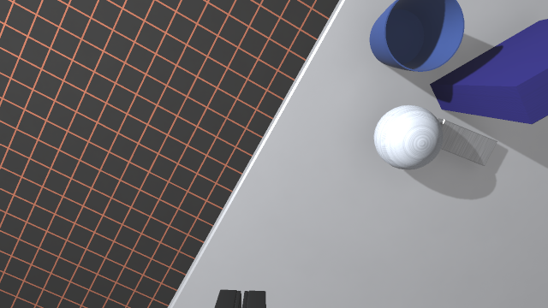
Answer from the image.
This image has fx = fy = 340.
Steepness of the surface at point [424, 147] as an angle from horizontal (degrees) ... 9 degrees
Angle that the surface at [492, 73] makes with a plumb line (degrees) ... 0 degrees
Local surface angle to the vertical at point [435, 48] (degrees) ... 7 degrees
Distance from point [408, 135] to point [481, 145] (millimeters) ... 100 millimeters
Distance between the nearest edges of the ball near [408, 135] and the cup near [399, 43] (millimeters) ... 29 millimeters
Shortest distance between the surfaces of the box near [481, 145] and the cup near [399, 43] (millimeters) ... 59 millimeters
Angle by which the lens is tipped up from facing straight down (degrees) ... 12 degrees
